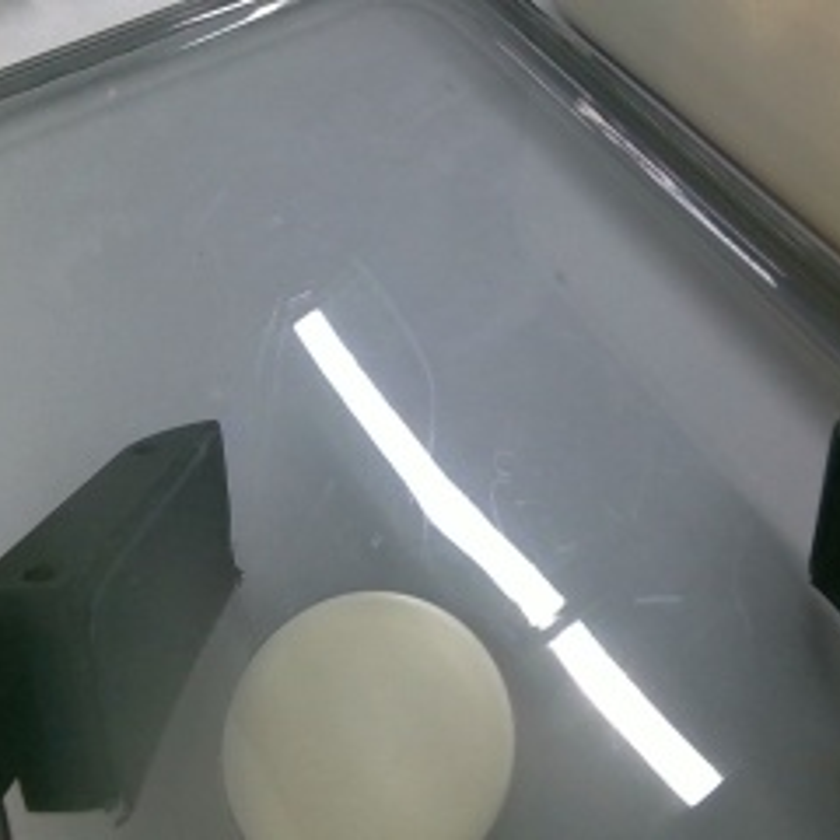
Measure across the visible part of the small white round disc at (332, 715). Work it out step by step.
Actual size ≈ 3.6 cm
Edges: (229, 715), (509, 715)
Size in the image = 509 − 229 = 280 px
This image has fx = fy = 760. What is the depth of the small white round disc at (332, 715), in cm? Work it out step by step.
Depth = focal length × actual size ÷ size in the image = 760 × 3.6 ÷ 280 = 9.8 cm
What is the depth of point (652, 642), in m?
0.103
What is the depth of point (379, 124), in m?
0.152
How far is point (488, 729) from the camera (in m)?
0.095
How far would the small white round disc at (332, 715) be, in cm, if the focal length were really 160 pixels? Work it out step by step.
Depth = focal length × actual size ÷ size in the image = 160 × 3.6 ÷ 280 = 2.1 cm
